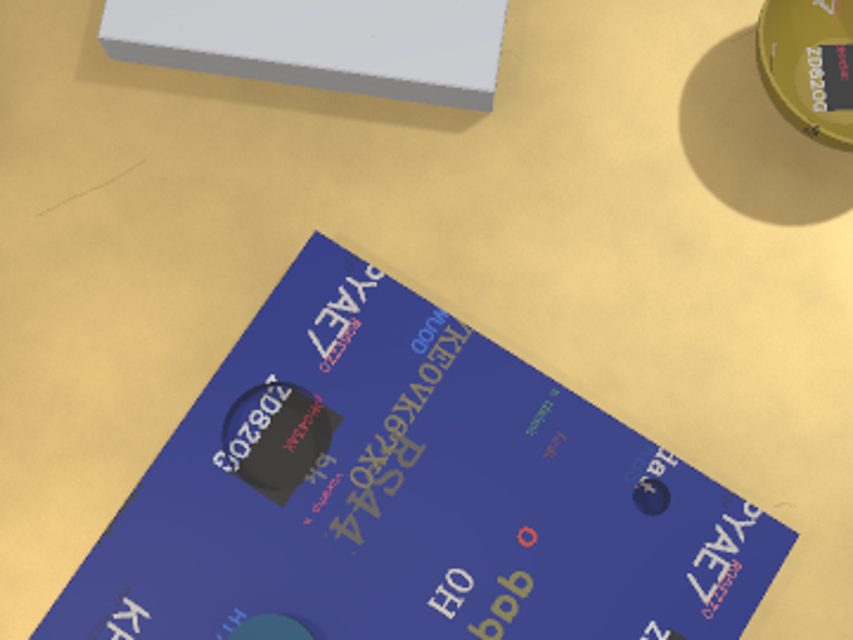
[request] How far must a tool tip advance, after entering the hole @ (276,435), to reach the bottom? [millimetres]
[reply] 10 mm.
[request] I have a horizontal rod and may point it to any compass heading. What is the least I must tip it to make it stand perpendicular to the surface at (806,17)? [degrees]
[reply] 49°.
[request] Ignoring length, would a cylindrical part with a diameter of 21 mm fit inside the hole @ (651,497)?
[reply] No.
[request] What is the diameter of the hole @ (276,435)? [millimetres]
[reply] 40 mm.
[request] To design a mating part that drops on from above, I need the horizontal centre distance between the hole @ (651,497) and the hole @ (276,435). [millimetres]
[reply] 139 mm.
